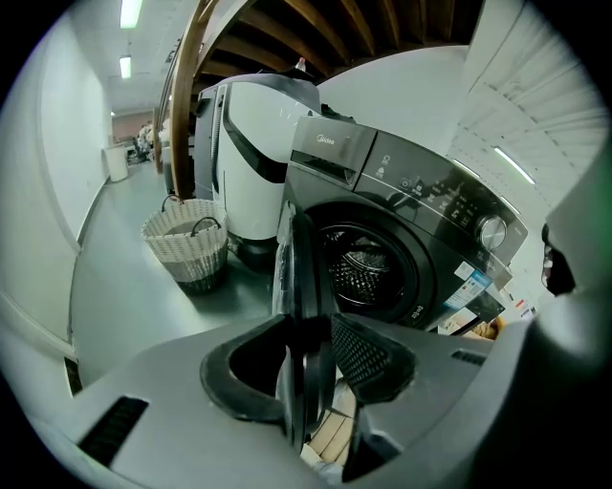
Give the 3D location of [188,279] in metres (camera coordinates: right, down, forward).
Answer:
(-0.591, 0.174, 0.589)

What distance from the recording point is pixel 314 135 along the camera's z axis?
28.7 centimetres

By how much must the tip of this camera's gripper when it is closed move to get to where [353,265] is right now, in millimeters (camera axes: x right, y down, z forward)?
(260, 68, 719)

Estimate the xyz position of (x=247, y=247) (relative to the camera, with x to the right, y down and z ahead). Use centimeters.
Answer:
(-35.9, 2.0, 81.5)

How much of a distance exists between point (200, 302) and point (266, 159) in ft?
2.671

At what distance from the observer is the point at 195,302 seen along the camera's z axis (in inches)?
25.85

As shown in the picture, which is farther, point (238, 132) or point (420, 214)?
point (238, 132)

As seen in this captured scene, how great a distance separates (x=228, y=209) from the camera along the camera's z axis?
27.67 inches

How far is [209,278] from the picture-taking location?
0.670m

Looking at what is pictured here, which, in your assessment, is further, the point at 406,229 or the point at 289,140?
the point at 289,140

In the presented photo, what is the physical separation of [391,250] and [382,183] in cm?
15.8

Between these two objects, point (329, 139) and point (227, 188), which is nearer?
point (329, 139)

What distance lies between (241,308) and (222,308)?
0.106 metres

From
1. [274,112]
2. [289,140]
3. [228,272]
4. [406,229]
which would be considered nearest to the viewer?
[406,229]

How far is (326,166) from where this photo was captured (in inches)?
11.85

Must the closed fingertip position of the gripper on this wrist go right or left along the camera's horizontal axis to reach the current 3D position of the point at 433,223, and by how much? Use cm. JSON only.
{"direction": "right", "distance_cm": 22.8}

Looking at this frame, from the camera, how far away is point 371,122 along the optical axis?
1135 mm

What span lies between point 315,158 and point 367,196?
0.499ft

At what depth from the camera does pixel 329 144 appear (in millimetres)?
275

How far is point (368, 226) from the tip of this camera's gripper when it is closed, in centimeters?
26.1

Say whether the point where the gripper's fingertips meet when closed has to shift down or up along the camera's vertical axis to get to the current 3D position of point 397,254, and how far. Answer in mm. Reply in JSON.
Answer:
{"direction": "up", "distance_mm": 30}

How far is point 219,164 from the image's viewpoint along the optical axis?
1.941ft

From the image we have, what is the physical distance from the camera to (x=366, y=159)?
249 millimetres

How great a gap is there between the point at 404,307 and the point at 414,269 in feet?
0.432

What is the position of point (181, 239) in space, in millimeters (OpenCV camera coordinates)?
(-494, -21, 458)

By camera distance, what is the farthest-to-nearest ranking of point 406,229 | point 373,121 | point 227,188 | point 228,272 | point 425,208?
point 373,121, point 228,272, point 227,188, point 406,229, point 425,208

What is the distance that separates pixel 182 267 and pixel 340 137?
30.49 inches
